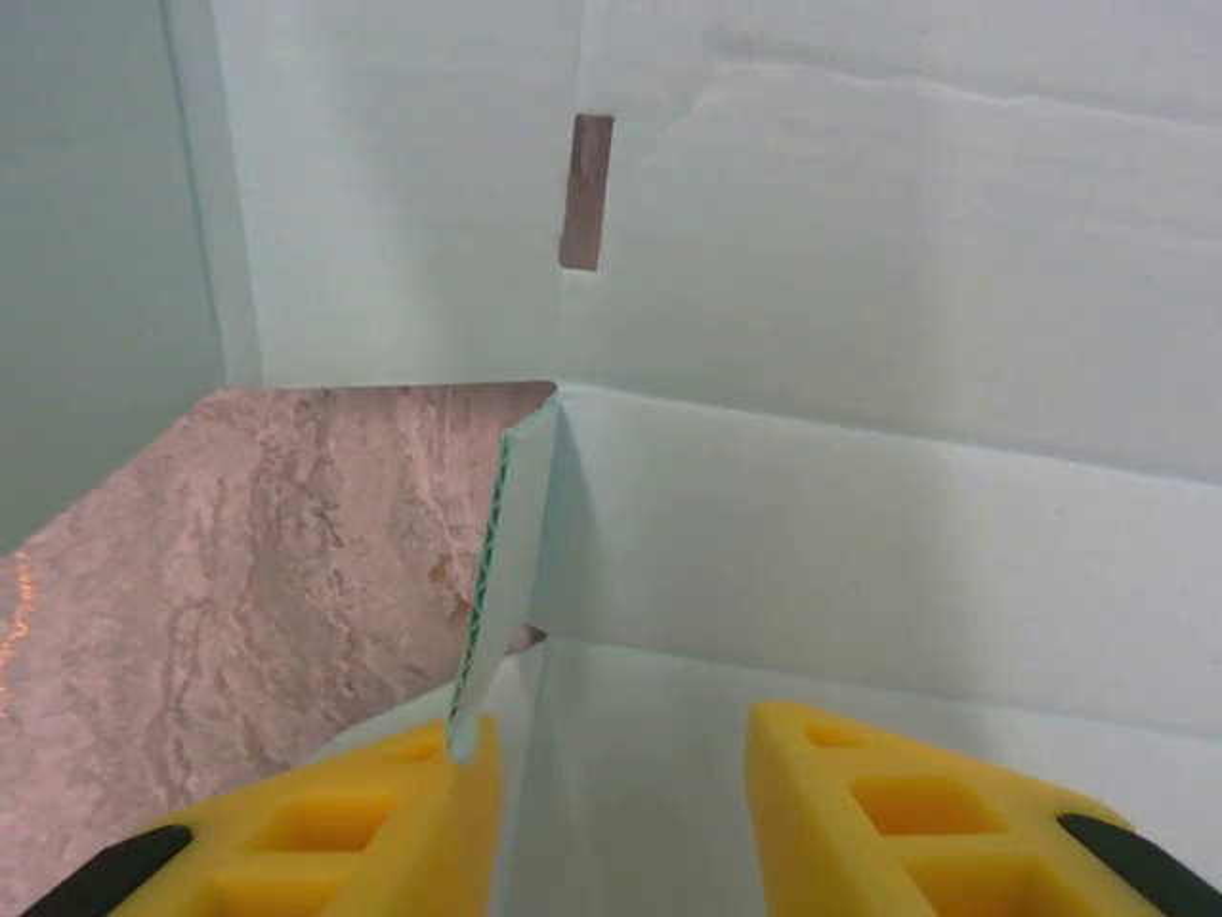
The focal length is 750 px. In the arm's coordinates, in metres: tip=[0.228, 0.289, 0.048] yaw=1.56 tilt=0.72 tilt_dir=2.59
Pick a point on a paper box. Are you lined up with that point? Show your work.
Paper box: at (871, 457)
Going straight down, the gripper lands at: (565, 716)
Offset right in the image ≈ 0.036 m
Offset up in the image ≈ 0.036 m
Image right, in the arm's axes = (cos(yaw), sin(yaw)) = (cos(1.56), sin(1.56)) = (0.011, 1.000)
Image up, in the arm's axes = (-sin(yaw), cos(yaw)) = (-1.000, 0.011)
Move = offset right · image right + offset up · image up = 0.036 · (0.011, 1.000) + 0.036 · (-1.000, 0.011) = (-0.036, 0.036) m
New position = tip + move = (0.228, 0.289) + (-0.036, 0.036) = (0.192, 0.325) m
Distance to move = √((-0.036)² + 0.036²) = 0.051 m
Lined up (within 0.02 m)? 0.051 ≥ 0.02, so no
